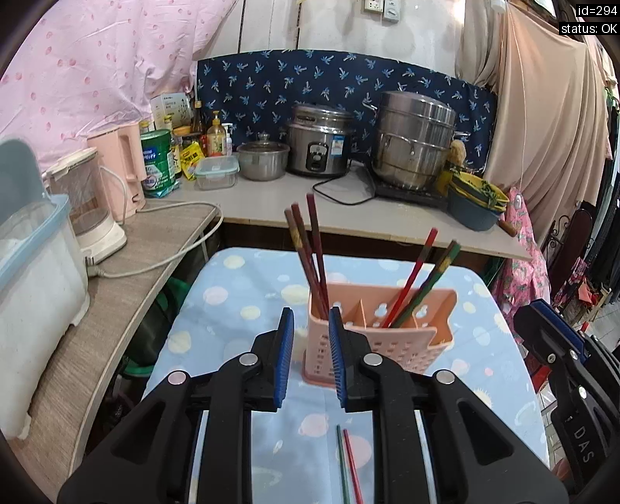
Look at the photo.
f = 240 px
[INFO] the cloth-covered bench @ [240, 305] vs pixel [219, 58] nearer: the cloth-covered bench @ [240, 305]
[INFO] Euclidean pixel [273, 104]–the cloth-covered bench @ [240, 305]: 92.3 cm
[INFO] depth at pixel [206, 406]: 6.2 cm
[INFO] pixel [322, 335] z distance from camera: 23.3 cm
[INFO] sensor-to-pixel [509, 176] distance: 81.9 cm
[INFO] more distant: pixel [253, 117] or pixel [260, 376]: pixel [253, 117]
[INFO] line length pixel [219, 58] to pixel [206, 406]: 123.0 cm
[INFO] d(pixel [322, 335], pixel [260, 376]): 16.9 cm
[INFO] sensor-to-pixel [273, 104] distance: 92.2 cm
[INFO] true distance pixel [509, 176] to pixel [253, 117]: 127.8 cm
